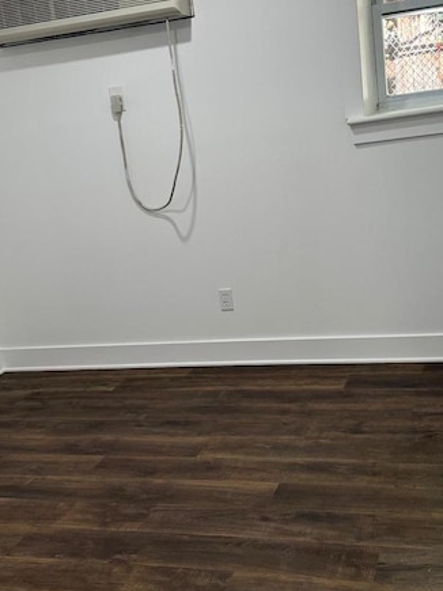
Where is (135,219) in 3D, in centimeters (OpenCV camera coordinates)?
(-44, -39, 396)

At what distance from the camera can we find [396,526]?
237 cm

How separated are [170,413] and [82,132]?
1.50 meters

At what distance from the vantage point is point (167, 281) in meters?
3.99

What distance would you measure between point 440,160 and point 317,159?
21.8 inches

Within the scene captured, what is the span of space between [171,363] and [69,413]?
676mm

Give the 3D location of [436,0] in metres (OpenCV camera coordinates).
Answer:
(0.94, -1.29, 3.42)

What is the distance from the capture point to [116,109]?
149 inches

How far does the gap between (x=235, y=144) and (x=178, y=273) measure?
72 centimetres

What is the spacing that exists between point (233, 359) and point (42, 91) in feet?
5.47

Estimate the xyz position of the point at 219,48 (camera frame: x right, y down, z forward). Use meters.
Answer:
(-0.01, -1.15, 3.61)

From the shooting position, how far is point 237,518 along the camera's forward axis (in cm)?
252

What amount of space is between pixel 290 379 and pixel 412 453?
983mm

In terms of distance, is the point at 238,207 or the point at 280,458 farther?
the point at 238,207

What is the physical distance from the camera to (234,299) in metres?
3.92

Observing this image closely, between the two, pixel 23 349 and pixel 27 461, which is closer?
pixel 27 461

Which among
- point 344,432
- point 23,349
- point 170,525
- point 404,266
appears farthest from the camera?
point 23,349

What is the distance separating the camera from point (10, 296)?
14.1 ft

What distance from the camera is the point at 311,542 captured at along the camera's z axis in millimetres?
2335

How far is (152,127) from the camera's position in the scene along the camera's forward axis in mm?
3793

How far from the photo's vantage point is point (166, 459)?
3019mm

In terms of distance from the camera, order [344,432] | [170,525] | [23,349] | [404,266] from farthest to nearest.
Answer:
[23,349] → [404,266] → [344,432] → [170,525]

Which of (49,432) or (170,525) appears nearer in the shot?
(170,525)
